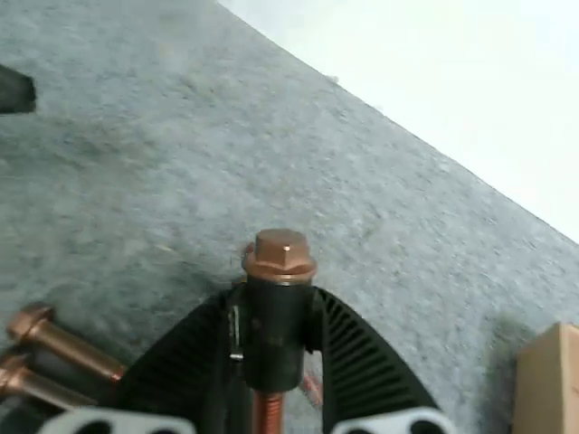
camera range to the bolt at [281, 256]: 103 mm.
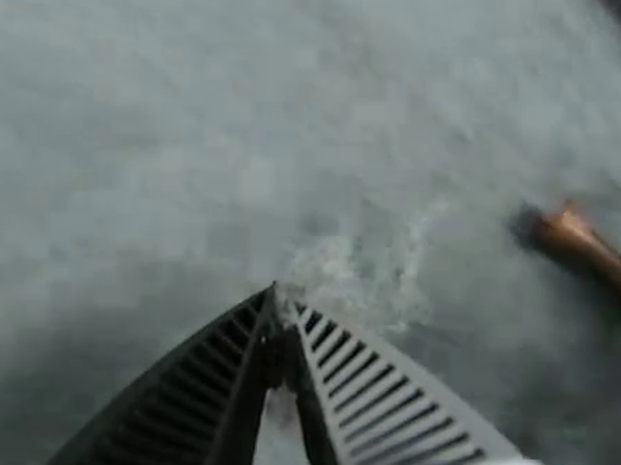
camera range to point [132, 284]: 218 mm.
